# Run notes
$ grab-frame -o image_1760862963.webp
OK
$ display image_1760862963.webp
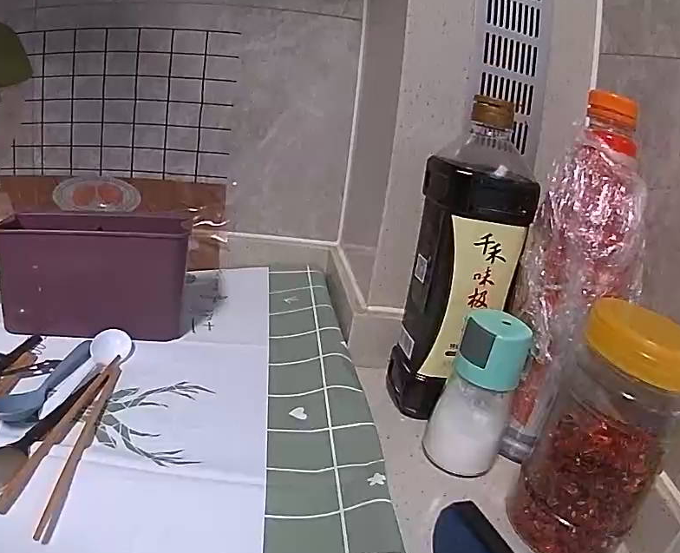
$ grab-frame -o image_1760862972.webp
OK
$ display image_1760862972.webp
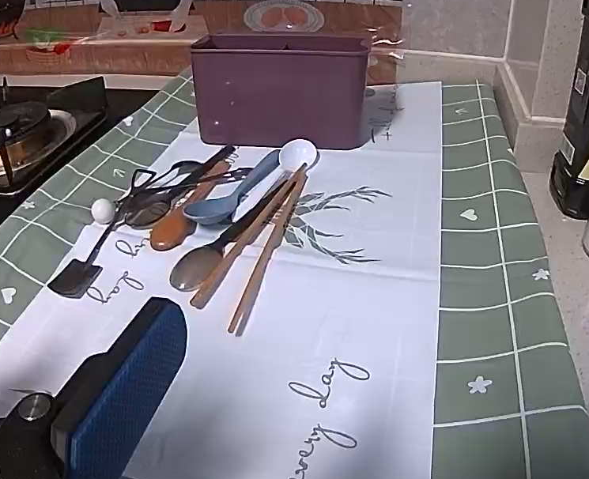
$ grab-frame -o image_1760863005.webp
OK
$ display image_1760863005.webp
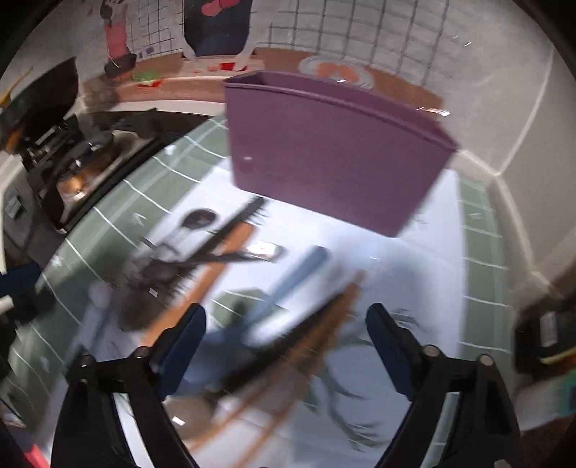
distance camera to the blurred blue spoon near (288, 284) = 16.6 centimetres.
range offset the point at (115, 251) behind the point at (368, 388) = 3.6 centimetres.
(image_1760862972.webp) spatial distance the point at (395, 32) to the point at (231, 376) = 51.4 centimetres.
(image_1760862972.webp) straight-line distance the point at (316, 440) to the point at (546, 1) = 42.5 centimetres.
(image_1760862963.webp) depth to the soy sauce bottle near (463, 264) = 40.2 centimetres.
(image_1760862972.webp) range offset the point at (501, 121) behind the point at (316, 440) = 26.7 centimetres.
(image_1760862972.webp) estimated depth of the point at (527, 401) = 23.4 centimetres.
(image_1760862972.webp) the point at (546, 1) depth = 37.8 centimetres.
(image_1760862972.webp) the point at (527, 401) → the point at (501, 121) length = 38.1 centimetres.
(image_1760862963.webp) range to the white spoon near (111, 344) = 45.3 centimetres.
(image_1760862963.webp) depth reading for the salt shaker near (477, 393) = 36.7 centimetres.
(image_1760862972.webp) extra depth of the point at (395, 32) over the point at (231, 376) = 31.8 centimetres.
